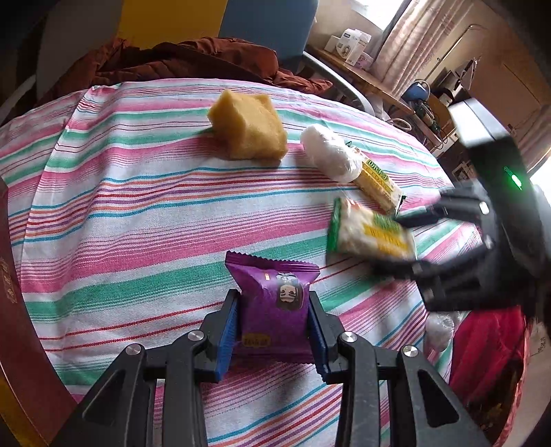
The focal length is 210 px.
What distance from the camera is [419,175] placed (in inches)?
13.52

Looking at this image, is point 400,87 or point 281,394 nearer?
point 281,394

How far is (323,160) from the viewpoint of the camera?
0.639 ft

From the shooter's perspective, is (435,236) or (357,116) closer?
(435,236)

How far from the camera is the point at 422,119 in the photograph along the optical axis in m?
1.106

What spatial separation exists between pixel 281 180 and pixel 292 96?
0.696 ft

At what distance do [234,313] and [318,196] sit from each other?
0.448ft

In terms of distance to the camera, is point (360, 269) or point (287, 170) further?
point (287, 170)

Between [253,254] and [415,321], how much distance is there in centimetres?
17.2

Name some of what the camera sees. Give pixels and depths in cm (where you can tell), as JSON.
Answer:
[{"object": "striped tablecloth", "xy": [137, 206], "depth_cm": 12.2}, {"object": "purple snack packet", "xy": [268, 274], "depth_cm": 11.2}, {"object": "dark red box", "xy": [13, 292]}, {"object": "yellow sponge-like block", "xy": [250, 129], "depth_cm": 15.5}]

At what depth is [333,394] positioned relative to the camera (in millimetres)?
108

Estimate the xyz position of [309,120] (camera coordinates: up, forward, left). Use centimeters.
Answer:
(17.0, 26.3, -5.5)

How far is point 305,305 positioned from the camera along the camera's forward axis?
10.2 centimetres

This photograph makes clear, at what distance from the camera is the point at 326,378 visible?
6.4 centimetres

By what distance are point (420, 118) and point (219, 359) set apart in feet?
6.105

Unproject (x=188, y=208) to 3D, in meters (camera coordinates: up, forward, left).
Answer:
(0.021, 0.136, 0.057)

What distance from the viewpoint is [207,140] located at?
171 mm

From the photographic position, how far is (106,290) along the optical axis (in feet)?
0.299
